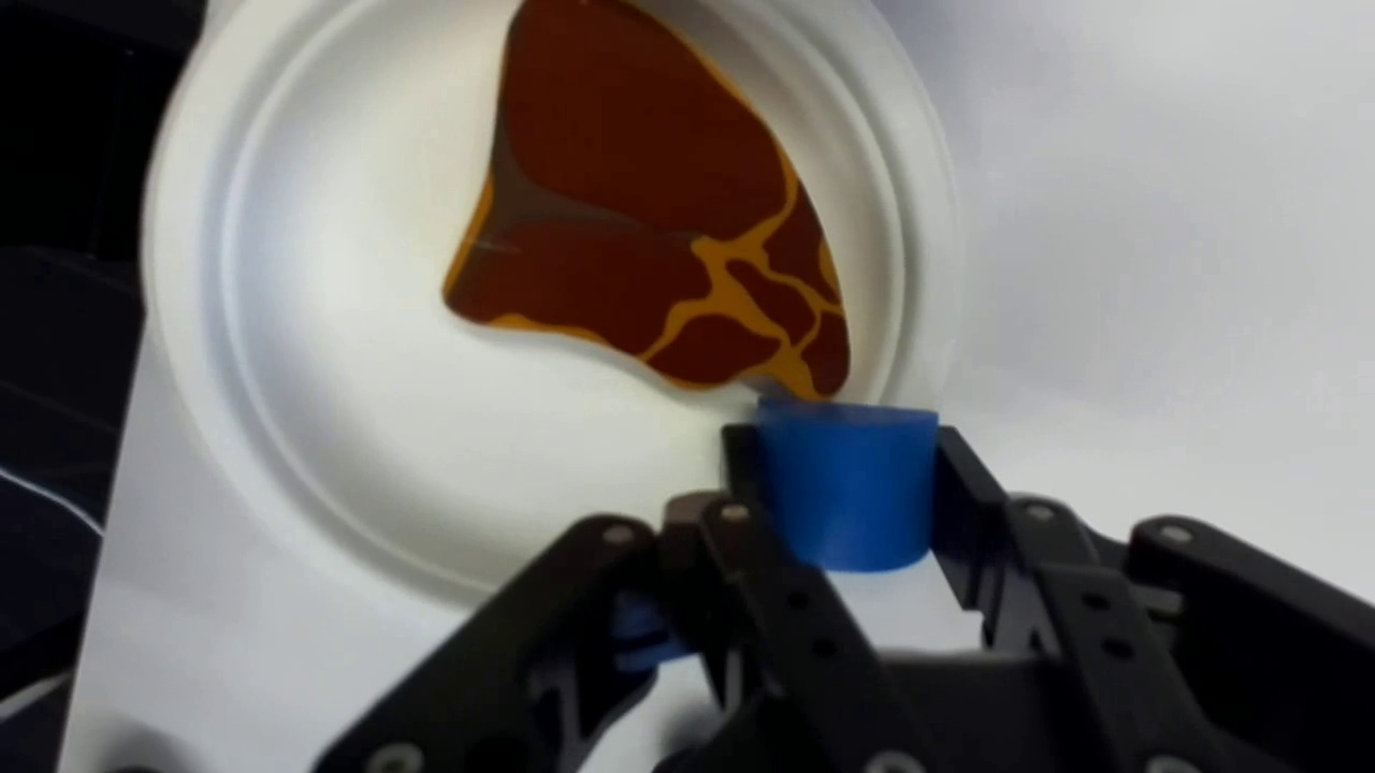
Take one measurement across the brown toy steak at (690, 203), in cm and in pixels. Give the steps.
Physical span ≈ 7.1 cm
Edge pixels: (491, 153), (825, 238)
Span in pixels = √((825 − 491)² + (238 − 153)²) = 345 px
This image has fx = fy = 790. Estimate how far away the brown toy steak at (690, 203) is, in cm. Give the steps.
Distance = focal length × physical span / span in pixels = 790 × 7.1 / 345 = 16.3 cm
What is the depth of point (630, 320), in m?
0.168
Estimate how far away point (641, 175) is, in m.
0.161
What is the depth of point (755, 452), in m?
0.149
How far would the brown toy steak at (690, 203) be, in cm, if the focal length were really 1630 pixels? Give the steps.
Distance = focal length × physical span / span in pixels = 1630 × 7.1 / 345 = 33.5 cm
